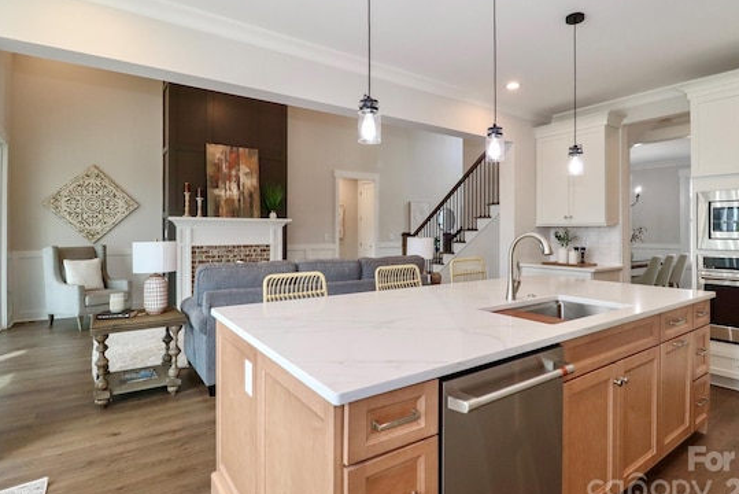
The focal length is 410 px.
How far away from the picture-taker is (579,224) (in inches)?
182

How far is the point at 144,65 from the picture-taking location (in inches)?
108

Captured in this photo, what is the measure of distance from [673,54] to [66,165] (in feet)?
24.5

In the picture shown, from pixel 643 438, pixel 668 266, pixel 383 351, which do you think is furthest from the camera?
pixel 668 266

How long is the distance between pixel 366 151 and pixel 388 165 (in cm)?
58

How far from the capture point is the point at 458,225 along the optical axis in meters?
7.69

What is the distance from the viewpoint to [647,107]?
4.25 m

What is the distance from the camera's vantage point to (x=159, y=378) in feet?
11.1

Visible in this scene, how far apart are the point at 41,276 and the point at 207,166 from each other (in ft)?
8.79

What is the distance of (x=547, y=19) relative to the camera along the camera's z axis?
278 centimetres

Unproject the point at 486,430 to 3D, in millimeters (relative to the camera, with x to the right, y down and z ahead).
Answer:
(362, 563, 1259)

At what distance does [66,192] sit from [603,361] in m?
6.99

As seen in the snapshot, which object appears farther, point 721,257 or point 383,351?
point 721,257

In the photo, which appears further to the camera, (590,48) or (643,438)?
(590,48)

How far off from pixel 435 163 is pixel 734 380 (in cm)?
669

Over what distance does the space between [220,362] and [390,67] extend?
2.86 meters

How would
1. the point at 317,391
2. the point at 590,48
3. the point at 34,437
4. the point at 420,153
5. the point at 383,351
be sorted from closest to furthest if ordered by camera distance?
the point at 317,391 → the point at 383,351 → the point at 34,437 → the point at 590,48 → the point at 420,153

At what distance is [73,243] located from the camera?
615 centimetres

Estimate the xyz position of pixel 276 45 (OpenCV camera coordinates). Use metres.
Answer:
(-0.72, -1.56, 3.15)

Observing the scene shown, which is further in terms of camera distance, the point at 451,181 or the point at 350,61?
the point at 451,181

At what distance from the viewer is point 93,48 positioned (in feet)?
8.42

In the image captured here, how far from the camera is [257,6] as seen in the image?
272 centimetres

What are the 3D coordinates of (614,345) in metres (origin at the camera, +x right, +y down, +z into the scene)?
(1.08, 0.43, 1.75)
